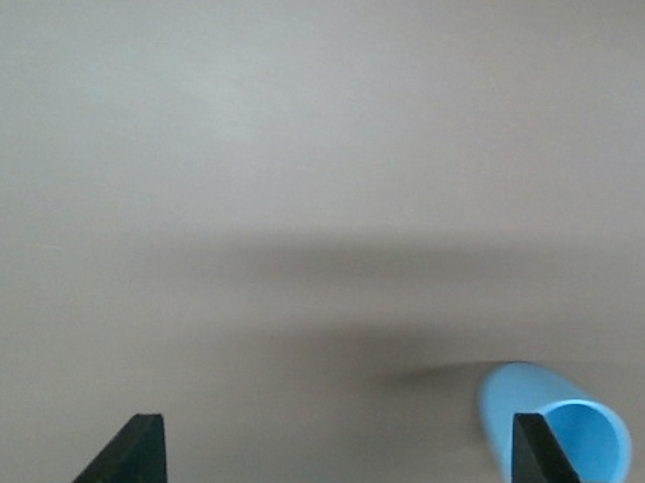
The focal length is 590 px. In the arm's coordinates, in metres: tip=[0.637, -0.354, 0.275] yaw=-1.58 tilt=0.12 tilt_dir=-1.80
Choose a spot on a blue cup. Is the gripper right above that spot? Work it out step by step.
Blue cup: pixel (590, 432)
Spot straight below the gripper: (319, 246)
Offset right in the image: about 0.171 m
Offset up in the image: about -0.112 m
Image right, in the arm's axes = (cos(yaw), sin(yaw)) = (cos(-1.58), sin(-1.58)) = (-0.009, -1.000)
Image up, in the arm's axes = (-sin(yaw), cos(yaw)) = (1.000, -0.009)
Move = offset right * image right + offset up * image up = 0.171 * (-0.009, -1.000) + (-0.112) * (1.000, -0.009) = (-0.114, -0.170) m
Target = tip + move = (0.637, -0.354) + (-0.114, -0.170) = (0.523, -0.524) m
Distance to move = sqrt((-0.114)^2 + (-0.170)^2) = 0.205 m
Lined up (within 0.02 m)? 0.205 >= 0.02, so no
